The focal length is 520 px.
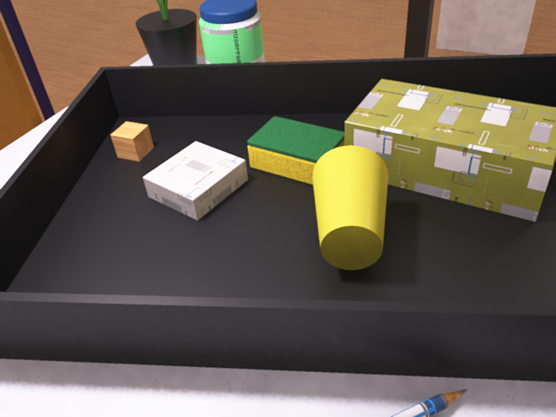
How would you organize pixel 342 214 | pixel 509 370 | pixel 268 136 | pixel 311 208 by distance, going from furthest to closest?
pixel 268 136 → pixel 311 208 → pixel 342 214 → pixel 509 370

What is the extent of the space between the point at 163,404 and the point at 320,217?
7.79 inches

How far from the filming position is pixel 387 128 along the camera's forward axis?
0.526 meters

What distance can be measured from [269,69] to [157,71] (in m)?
0.148

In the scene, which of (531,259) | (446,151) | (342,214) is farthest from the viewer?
(446,151)

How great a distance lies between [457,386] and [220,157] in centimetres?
33.7

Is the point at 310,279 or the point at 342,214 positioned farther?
the point at 310,279

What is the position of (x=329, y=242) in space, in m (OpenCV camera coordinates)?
(0.044, 0.029, 0.438)

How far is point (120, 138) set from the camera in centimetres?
62.5

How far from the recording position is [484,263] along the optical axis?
46.6 cm

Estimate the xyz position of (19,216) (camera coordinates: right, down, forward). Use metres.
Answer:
(-0.252, 0.008, 0.503)

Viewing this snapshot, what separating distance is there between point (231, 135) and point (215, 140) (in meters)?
0.022

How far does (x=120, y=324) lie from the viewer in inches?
15.01

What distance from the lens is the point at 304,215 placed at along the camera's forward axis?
1.759ft

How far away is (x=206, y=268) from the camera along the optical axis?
0.487 meters

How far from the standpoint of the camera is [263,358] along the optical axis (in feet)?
1.287

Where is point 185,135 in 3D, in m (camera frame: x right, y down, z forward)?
(-0.121, -0.096, 0.678)

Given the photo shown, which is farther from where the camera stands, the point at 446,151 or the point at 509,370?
the point at 446,151

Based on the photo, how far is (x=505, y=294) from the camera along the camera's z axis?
0.437 m

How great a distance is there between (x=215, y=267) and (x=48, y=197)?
210mm

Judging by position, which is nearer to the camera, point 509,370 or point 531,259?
point 509,370

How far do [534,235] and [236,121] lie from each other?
389mm

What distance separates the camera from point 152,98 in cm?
70.4
